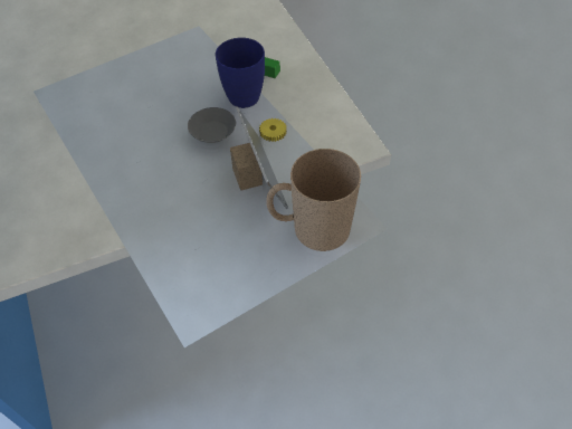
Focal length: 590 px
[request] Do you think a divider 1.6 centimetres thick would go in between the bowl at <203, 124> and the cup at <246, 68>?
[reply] yes
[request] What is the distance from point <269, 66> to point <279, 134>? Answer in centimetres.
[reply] roughly 16.4 centimetres
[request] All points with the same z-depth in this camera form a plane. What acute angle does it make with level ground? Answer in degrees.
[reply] roughly 36 deg
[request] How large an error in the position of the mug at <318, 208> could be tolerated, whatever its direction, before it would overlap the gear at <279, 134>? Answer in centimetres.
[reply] roughly 15.5 centimetres
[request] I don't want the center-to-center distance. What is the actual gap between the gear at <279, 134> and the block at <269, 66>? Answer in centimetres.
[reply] roughly 11.5 centimetres
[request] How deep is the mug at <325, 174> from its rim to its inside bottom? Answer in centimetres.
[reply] roughly 12.7 centimetres
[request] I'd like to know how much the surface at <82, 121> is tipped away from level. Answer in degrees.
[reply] roughly 0 deg
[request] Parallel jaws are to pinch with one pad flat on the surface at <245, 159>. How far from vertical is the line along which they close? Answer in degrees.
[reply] roughly 0 deg
